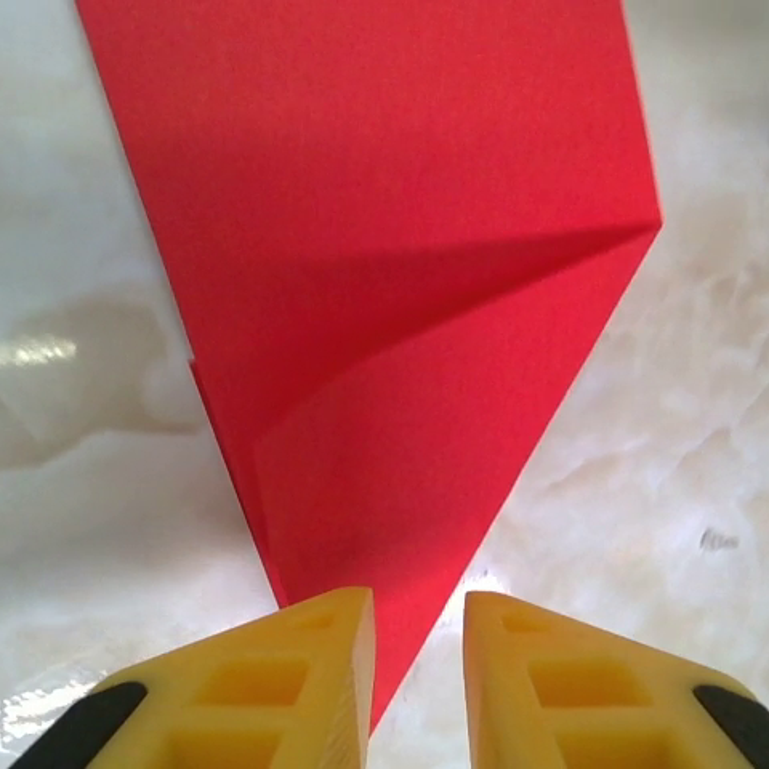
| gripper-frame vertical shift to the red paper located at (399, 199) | Up by 2.0in. |
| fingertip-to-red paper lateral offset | Left by 0.2in. |
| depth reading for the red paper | 5.0in. |
